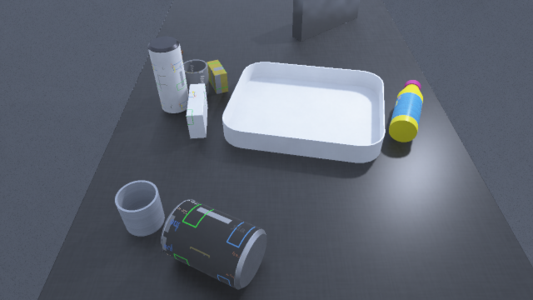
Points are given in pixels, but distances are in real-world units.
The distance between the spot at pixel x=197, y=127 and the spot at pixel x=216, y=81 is 5.4 in.
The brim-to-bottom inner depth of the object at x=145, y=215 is 1.9 in.
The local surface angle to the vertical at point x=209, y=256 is 36 deg.
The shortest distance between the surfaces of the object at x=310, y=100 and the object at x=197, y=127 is 1.2 in.
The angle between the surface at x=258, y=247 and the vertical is 0 deg.
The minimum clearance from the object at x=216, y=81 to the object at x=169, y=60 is 2.3 in.
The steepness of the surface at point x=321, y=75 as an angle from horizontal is 90 deg.
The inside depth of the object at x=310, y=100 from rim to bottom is 1.4 in.
